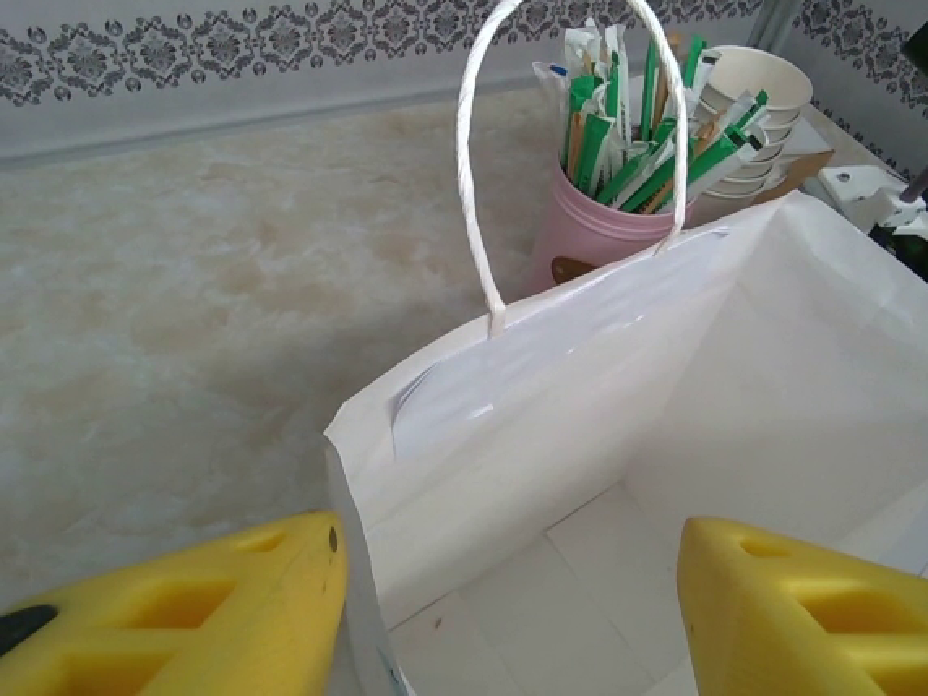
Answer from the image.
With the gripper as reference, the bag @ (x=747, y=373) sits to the right.
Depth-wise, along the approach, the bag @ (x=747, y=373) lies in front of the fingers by 200 mm.
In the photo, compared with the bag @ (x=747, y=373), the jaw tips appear lower.
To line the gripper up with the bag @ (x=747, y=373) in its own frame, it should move 115 mm to the right and 93 mm down.
